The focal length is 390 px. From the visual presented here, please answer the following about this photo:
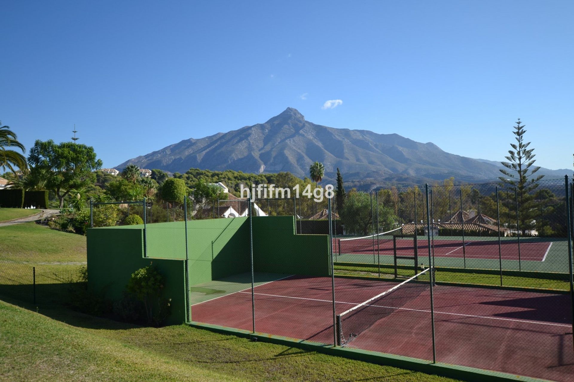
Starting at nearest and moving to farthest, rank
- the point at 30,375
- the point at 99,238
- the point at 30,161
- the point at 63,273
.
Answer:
the point at 30,375 < the point at 99,238 < the point at 63,273 < the point at 30,161

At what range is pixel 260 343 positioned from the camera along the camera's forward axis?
9.22m

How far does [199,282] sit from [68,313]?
5840 millimetres

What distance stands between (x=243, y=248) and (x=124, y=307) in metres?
8.42

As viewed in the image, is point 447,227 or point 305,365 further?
point 447,227

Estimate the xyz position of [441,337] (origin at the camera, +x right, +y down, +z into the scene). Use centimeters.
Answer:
(360, 343, 920)

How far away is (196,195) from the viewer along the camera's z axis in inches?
1650

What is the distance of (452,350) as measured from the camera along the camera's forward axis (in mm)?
8305

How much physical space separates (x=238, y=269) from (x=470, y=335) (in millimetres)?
12129

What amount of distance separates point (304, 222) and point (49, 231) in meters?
19.4

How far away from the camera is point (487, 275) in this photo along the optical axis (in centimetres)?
1642

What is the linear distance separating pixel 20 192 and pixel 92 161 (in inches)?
770

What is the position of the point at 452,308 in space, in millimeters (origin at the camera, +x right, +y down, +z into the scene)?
(4926, 3500, 11742)

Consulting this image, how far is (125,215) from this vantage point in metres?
27.7

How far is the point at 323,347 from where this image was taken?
28.2ft

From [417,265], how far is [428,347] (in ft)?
32.8

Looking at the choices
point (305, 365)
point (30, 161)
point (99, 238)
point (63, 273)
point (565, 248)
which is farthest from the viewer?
point (30, 161)

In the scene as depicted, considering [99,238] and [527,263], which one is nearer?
[99,238]

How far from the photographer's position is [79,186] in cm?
5328

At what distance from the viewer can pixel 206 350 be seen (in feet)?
28.7

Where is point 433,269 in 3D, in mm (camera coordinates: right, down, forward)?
(5494, 2951, 14750)

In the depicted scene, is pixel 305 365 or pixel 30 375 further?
pixel 305 365

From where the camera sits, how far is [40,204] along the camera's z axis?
1587 inches
